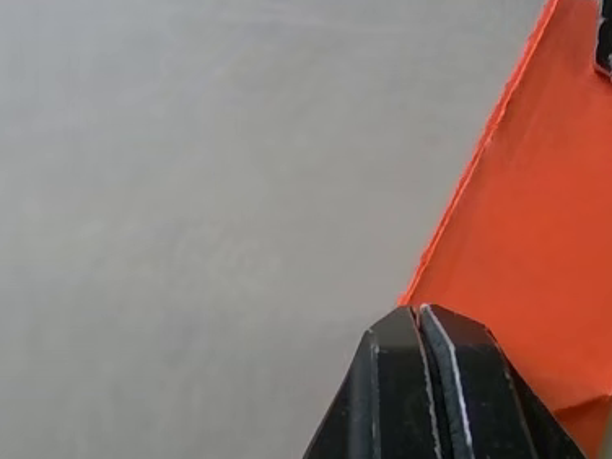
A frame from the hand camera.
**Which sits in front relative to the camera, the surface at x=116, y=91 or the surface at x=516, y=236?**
The surface at x=516, y=236.

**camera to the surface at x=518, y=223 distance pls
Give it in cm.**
10.7 cm.

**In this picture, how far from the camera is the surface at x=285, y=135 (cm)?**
12.2 cm.

